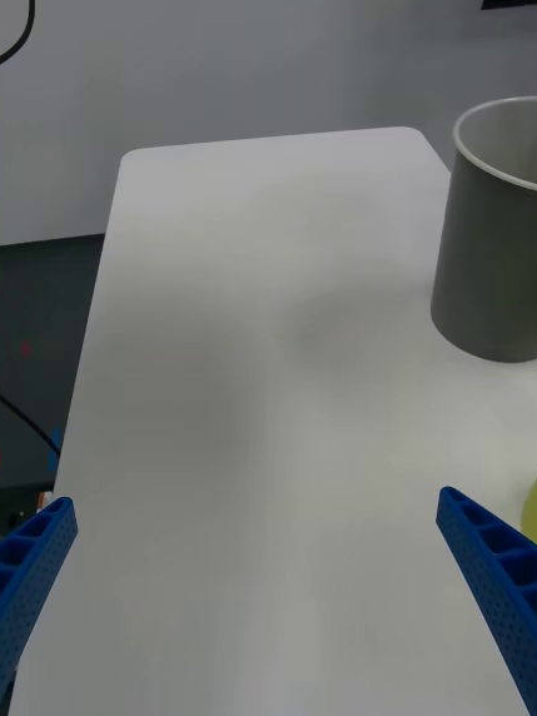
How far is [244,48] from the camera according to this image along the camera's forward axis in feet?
5.13

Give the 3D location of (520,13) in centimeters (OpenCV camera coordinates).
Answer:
(84.6, -116.1, 166.7)

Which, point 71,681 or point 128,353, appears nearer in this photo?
point 71,681

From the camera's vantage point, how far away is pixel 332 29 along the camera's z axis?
157.7cm

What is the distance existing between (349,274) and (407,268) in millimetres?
81

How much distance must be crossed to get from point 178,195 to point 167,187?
0.125ft

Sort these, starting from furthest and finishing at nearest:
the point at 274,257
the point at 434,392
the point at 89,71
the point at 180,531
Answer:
the point at 89,71
the point at 274,257
the point at 434,392
the point at 180,531

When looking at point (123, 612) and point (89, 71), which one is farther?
point (89, 71)

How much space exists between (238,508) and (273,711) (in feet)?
0.50

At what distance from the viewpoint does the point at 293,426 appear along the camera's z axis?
1.634 feet

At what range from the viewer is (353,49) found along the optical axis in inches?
64.53

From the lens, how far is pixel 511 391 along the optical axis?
1.769ft

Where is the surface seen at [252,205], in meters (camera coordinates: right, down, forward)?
(-0.026, -0.241, 0.783)

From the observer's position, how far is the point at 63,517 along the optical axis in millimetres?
143

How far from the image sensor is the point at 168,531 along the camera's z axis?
41.7 centimetres

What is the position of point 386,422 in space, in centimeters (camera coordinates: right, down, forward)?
(12.0, 6.6, 50.5)

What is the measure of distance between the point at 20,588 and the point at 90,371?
44.5cm

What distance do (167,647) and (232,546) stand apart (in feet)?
0.29

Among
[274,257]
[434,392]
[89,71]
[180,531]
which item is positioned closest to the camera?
[180,531]

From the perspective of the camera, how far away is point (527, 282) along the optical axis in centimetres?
48.1

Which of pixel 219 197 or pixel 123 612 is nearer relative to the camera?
pixel 123 612

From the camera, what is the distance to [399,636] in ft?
1.23

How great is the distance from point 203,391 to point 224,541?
165 millimetres
